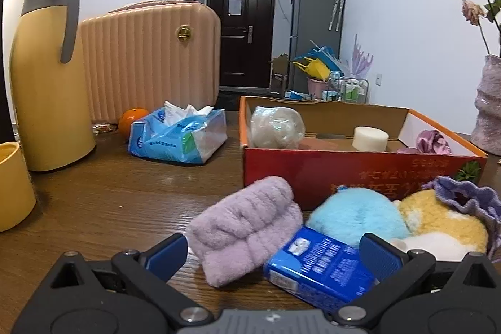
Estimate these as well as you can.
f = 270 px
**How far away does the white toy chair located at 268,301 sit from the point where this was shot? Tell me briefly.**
No white toy chair in view, so I can't say.

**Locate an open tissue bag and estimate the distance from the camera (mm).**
178,136, 352 millimeters

